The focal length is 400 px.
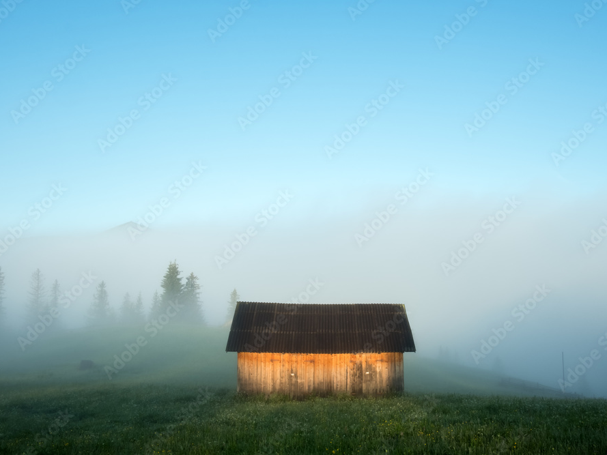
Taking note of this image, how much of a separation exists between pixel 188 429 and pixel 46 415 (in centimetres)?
1100

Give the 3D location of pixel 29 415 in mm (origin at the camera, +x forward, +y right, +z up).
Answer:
(21552, -14386, -9986)

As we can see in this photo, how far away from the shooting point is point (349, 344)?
26405 mm

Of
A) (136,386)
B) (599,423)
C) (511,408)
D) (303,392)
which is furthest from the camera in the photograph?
(136,386)

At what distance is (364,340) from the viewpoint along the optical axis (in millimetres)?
26651

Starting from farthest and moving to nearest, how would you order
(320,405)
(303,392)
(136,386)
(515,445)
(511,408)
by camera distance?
(136,386) > (303,392) > (320,405) > (511,408) > (515,445)

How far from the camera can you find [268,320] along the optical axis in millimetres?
28303

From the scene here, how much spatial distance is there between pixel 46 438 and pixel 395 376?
19.3 metres

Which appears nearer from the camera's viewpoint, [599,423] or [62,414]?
[599,423]

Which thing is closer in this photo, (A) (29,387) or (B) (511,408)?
(B) (511,408)

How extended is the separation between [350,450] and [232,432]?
5093 mm

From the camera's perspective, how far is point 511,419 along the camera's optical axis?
1397 centimetres

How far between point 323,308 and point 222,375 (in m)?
22.8

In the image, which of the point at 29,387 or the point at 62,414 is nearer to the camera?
the point at 62,414

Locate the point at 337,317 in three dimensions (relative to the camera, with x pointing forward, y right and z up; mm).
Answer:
(28636, 2476, -6599)

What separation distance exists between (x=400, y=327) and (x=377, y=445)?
16.7 meters

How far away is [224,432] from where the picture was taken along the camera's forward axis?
14.7m

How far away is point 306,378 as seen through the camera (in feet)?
85.3

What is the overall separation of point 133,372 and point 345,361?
3598 cm

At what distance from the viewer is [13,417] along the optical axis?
20398 mm

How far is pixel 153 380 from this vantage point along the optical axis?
4283cm

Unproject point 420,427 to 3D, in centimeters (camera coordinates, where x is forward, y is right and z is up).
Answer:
(1316, 389, -671)

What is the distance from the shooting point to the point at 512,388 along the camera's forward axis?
54128 millimetres
